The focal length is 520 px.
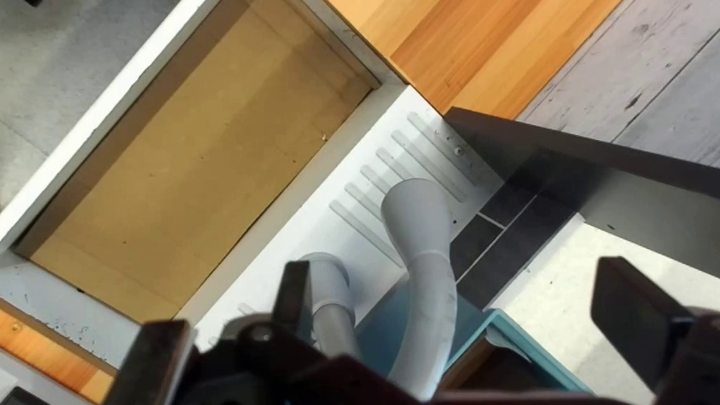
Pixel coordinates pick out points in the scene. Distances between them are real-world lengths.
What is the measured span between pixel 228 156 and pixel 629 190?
1.122ft

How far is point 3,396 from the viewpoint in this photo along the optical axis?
0.379 meters

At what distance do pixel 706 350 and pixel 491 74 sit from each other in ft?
1.051

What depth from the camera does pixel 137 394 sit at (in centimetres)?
9.3

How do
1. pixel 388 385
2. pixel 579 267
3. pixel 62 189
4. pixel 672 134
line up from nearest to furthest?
pixel 388 385, pixel 672 134, pixel 579 267, pixel 62 189

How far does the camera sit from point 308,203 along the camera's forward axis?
397 millimetres

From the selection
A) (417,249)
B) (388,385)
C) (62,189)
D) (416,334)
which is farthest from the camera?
(62,189)

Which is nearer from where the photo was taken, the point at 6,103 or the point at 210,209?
the point at 210,209

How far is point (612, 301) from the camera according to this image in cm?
14.9

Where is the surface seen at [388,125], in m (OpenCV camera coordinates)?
(0.021, -0.058, 0.395)

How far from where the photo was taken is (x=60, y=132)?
0.904 meters

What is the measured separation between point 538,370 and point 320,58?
1.039 feet

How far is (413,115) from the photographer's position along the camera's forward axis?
0.396m

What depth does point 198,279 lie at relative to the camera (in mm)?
492

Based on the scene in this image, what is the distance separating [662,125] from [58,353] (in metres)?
0.436

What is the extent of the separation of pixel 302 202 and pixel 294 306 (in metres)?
0.278

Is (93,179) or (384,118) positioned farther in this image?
(93,179)

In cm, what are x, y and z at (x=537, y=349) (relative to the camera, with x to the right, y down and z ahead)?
(9.0, 7.5, 26.2)

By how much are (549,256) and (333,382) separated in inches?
10.86

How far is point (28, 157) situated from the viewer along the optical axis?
91.3 cm

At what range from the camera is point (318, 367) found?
0.309ft

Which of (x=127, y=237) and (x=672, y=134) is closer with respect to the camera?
(x=672, y=134)

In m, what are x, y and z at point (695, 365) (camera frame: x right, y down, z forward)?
(0.061, 0.029, 0.093)
